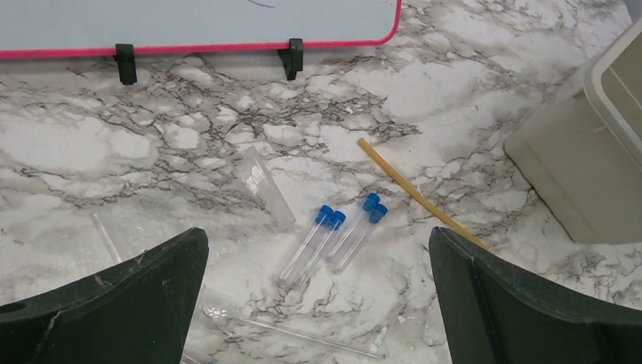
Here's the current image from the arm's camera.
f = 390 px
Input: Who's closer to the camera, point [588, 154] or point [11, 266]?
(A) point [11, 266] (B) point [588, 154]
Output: (A) point [11, 266]
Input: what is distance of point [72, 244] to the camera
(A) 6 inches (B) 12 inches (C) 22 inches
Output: (B) 12 inches
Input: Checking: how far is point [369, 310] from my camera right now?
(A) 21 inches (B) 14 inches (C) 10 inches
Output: (B) 14 inches
